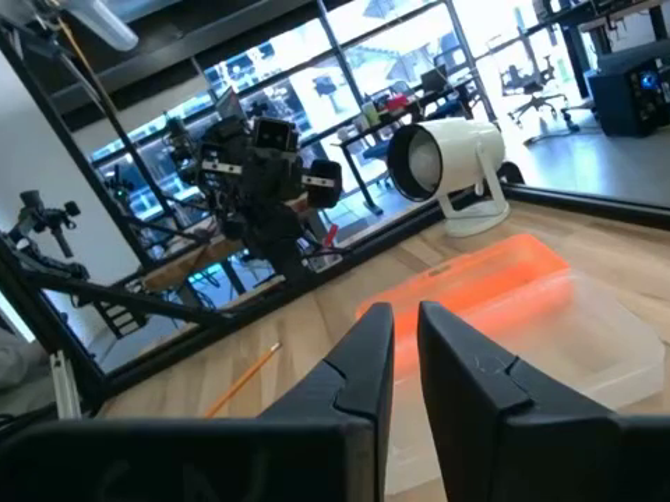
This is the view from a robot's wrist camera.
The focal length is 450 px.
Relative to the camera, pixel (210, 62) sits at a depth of 3847mm.
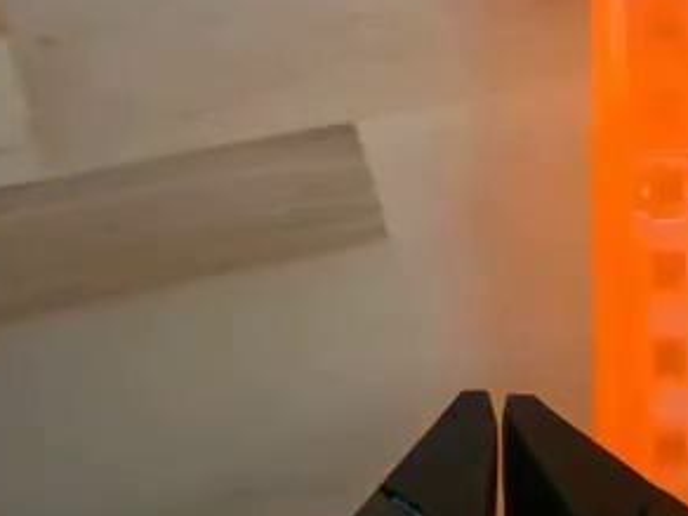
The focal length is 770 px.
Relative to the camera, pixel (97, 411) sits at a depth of 155mm.
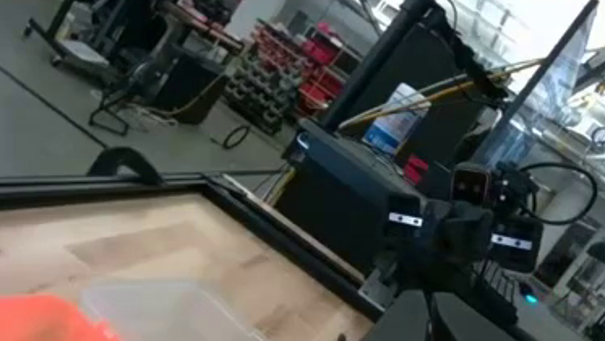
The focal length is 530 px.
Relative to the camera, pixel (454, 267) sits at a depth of 723mm.
